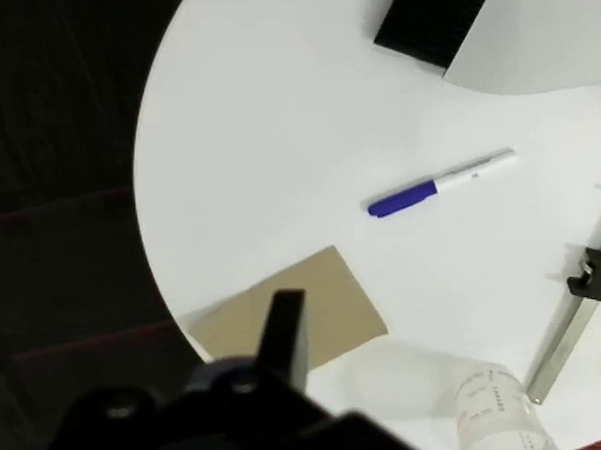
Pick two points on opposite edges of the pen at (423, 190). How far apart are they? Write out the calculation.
Physical size ≈ 13.7 cm
Edges: (369, 213), (515, 152)
Size in the image = sqrt((515 - 369)^2 + (213 - 152)^2) = 158 px
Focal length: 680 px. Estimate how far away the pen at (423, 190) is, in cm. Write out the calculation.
Depth = focal length * physical size / size in the image = 680 * 13.7 / 158 = 59.0 cm
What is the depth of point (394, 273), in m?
0.64
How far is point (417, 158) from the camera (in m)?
0.59
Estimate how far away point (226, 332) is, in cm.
65.0
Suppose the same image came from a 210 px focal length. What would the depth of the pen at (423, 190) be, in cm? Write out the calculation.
Depth = focal length * physical size / size in the image = 210 * 13.7 / 158 = 18.2 cm
